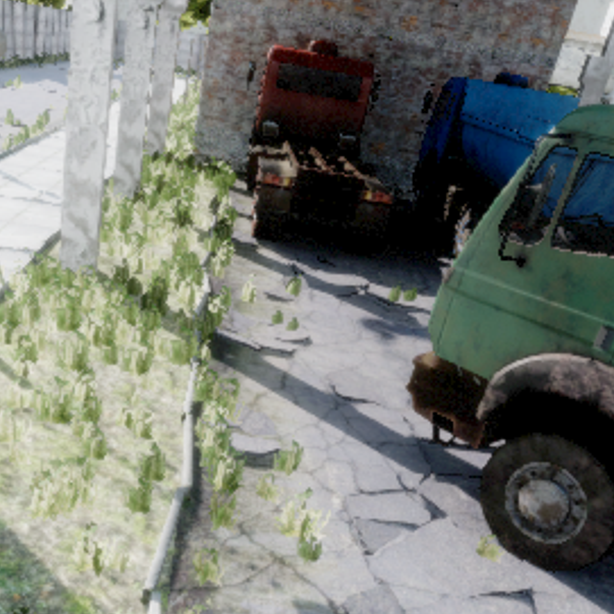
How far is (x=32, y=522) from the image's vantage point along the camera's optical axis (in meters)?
5.57

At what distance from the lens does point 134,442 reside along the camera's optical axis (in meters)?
7.20

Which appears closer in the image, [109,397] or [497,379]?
[497,379]

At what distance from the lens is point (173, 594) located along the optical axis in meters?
5.13

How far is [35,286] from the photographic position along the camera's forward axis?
435 inches

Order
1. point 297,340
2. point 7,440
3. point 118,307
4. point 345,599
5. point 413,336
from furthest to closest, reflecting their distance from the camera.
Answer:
point 413,336
point 297,340
point 118,307
point 7,440
point 345,599

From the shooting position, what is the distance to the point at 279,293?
13094 mm

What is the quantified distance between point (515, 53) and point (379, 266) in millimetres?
11880

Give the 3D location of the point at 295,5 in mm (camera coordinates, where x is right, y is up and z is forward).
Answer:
(-609, 8625, 24432)

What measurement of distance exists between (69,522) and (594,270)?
15.3 feet

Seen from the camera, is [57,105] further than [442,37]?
Yes

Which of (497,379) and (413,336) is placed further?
(413,336)

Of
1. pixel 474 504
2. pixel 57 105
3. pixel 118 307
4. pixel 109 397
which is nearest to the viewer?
pixel 474 504

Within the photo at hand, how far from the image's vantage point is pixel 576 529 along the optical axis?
20.9ft

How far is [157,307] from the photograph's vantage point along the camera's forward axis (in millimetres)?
10894

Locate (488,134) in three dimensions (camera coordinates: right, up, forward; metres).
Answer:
(3.91, 3.61, 18.52)

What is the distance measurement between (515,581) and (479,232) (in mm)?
3039

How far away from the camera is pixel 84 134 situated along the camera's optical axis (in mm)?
11593

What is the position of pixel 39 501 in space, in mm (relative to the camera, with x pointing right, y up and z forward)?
(-2215, -1597, 5577)

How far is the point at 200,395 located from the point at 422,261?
10.4 meters

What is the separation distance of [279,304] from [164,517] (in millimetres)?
6897

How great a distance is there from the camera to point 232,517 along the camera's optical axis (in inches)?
248

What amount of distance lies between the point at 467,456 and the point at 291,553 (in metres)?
3.19
